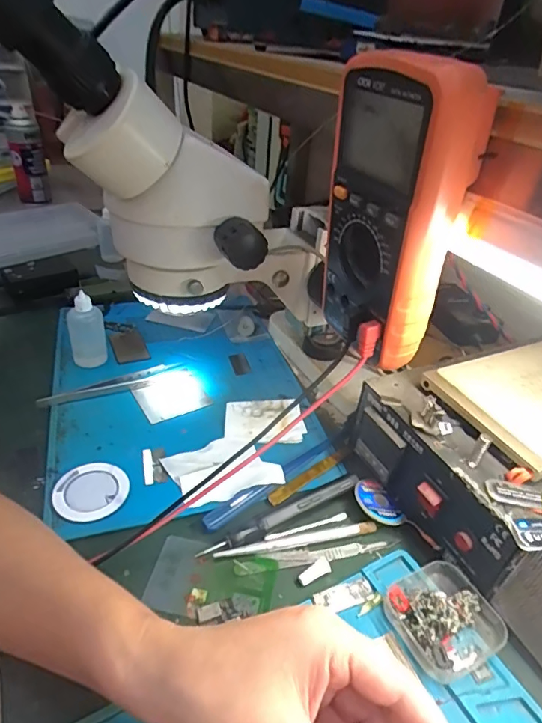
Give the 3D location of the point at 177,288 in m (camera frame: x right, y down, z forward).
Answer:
(-0.075, -0.058, 0.375)

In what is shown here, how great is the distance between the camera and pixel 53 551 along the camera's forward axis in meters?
0.27

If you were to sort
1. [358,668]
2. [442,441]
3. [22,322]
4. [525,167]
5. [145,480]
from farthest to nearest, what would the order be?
[22,322]
[145,480]
[442,441]
[525,167]
[358,668]

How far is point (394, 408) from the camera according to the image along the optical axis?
36.6 centimetres

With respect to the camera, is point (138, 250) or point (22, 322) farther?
point (22, 322)

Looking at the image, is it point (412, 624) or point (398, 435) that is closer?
point (412, 624)

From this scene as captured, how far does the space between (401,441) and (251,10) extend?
0.52 m

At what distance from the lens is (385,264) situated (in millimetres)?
282

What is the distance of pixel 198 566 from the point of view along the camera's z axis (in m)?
0.34

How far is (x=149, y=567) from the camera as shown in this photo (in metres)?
0.33

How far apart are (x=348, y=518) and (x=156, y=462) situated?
0.17 metres

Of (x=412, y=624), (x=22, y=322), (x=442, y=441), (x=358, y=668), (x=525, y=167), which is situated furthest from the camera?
(x=22, y=322)

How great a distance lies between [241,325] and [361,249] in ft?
0.97

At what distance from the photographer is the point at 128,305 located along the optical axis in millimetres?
619

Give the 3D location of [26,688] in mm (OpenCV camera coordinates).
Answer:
(-139, 186, 266)

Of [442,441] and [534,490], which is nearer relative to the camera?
[534,490]

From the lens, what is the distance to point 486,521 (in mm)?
300

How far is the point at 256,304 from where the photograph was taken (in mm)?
634

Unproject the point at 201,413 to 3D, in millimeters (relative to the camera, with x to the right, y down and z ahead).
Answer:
(-68, 51, 463)

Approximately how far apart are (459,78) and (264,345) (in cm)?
38.4

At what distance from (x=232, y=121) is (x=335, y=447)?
6.994 ft

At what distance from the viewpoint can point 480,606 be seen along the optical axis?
1.027 feet

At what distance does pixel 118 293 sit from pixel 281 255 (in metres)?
0.30
